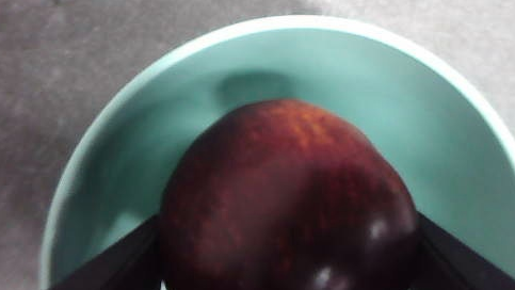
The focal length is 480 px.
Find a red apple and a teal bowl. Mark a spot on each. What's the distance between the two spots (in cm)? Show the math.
Red apple: at (290, 223), depth ≈ 9.3 cm
Teal bowl: at (461, 162), depth ≈ 13.7 cm
Offset across the image ≈ 4.9 cm
Depth offset = 13.7 − 9.3 = 4.4 cm
Distance = √(offset across the image² + depth offset²) = √(4.9² + 4.4²) = 6.6 cm
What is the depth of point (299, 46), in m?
0.128
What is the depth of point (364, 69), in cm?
13.6
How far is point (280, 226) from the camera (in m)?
0.093
